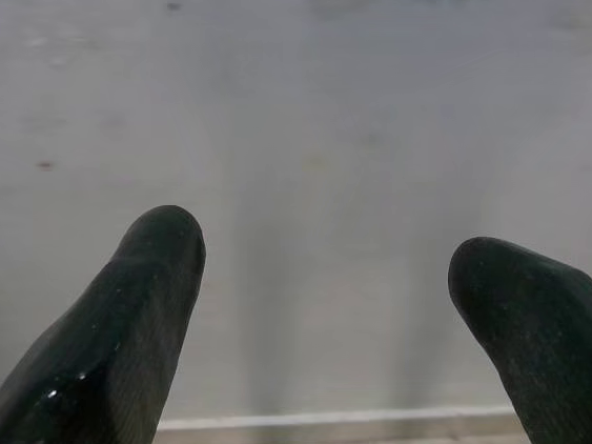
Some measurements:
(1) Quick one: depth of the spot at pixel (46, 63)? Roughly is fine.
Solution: About 46 cm.
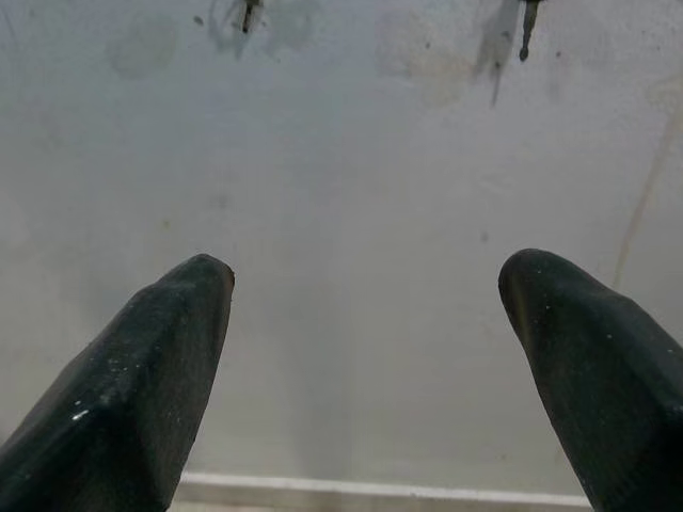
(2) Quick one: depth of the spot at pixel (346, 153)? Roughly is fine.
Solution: About 45 cm.
